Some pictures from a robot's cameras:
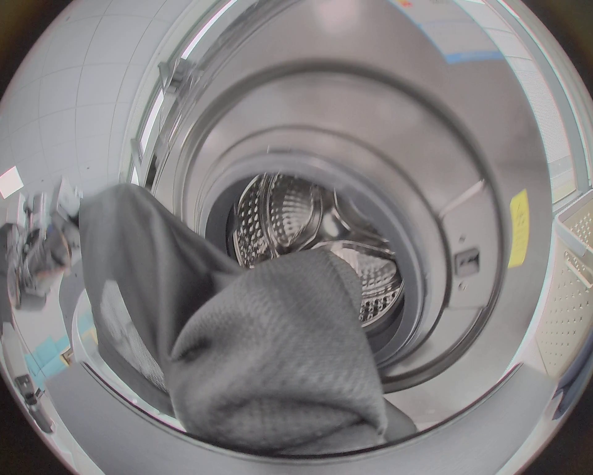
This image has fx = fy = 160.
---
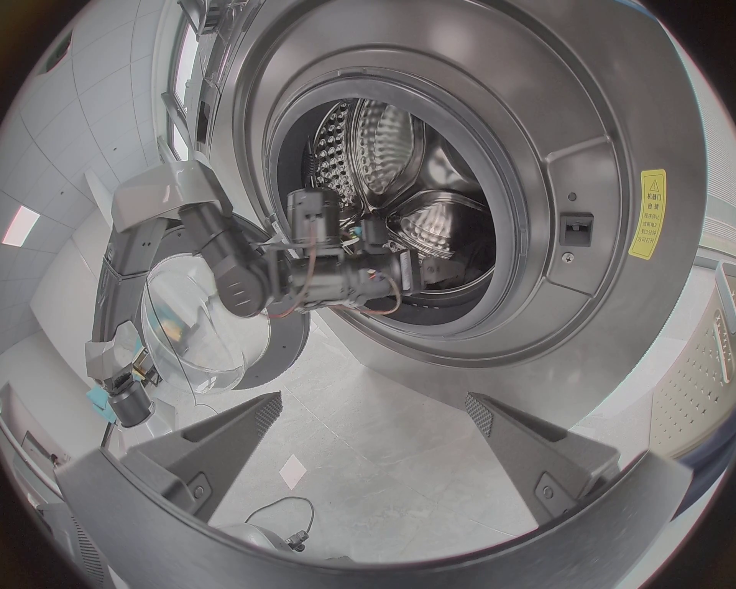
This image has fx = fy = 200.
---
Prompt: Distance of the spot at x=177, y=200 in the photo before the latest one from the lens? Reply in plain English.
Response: I'd say 23.9 cm.

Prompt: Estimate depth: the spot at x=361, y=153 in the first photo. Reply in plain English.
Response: 10.5 cm or so.

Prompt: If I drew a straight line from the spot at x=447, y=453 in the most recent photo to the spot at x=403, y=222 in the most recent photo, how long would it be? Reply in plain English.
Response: ~59.9 cm

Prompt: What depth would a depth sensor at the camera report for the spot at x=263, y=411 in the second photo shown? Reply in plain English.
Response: 7.7 cm or so.

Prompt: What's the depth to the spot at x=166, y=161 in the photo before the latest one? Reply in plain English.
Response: I'd say 21.3 cm.

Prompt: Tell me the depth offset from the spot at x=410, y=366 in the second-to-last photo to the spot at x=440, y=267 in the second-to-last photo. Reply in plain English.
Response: Estimated -4.1 cm.

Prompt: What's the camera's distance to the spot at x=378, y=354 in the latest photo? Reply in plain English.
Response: Estimated at 46.4 cm.

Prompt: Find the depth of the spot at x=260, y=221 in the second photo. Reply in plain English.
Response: 33.5 cm, roughly.

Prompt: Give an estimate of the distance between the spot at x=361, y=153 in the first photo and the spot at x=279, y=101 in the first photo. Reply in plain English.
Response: Estimated: 8.3 cm.

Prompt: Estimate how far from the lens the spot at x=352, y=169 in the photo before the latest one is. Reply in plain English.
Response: Approximately 11.2 cm.

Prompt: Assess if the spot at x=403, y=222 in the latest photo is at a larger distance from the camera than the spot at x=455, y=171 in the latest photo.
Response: Yes

